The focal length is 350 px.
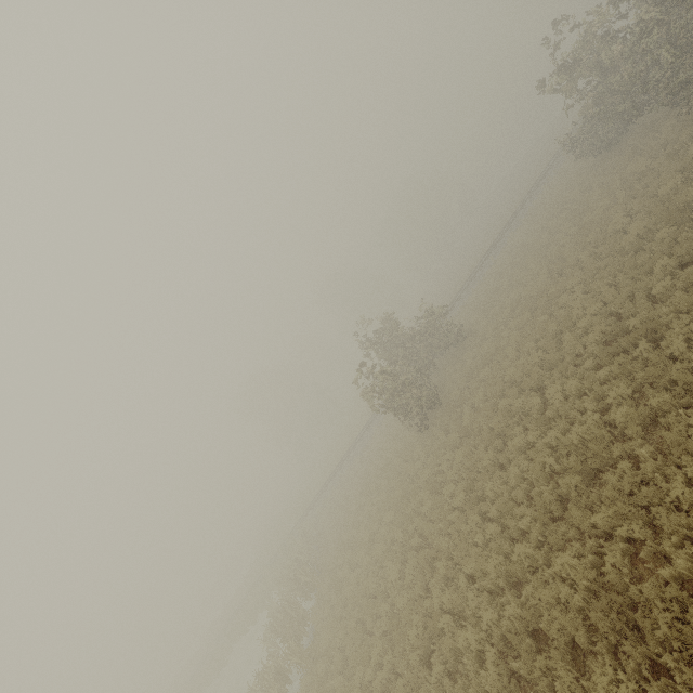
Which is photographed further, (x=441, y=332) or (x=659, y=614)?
(x=441, y=332)

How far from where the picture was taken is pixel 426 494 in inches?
616

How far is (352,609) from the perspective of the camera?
16.0 metres

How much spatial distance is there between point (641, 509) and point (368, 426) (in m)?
28.3

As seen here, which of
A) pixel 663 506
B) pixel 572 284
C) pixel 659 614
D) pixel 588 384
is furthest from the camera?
pixel 572 284

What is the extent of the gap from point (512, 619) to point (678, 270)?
11.0m

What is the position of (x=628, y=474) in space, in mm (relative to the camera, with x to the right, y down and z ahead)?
(6532, 2971, 8023)

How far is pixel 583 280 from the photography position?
15.5 meters

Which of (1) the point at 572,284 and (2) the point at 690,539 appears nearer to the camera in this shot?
(2) the point at 690,539

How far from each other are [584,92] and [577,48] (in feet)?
15.2

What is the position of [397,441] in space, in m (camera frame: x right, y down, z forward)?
(3.70, 6.81, 24.91)

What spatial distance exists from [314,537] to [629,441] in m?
25.2

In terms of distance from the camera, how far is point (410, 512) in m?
15.6

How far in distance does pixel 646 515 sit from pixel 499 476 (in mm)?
5070

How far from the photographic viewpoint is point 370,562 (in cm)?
1673

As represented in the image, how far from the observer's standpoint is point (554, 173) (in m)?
32.7

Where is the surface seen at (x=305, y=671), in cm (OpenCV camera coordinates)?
(-196, 1570, 1672)

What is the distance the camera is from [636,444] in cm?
834

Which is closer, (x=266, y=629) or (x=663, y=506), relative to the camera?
(x=663, y=506)

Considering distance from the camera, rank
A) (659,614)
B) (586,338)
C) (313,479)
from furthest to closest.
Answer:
(313,479) → (586,338) → (659,614)

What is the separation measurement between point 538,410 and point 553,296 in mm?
6770

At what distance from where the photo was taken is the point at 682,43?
13.3 meters
